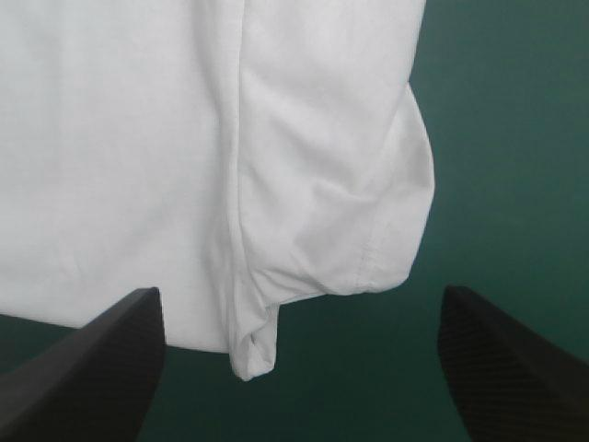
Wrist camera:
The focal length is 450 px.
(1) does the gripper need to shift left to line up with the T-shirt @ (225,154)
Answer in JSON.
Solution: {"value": true}
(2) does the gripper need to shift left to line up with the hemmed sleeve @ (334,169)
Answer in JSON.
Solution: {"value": false}
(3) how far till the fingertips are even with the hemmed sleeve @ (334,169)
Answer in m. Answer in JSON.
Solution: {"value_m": 0.115}
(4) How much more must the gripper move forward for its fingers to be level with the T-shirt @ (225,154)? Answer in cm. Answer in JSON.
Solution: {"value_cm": 11.3}
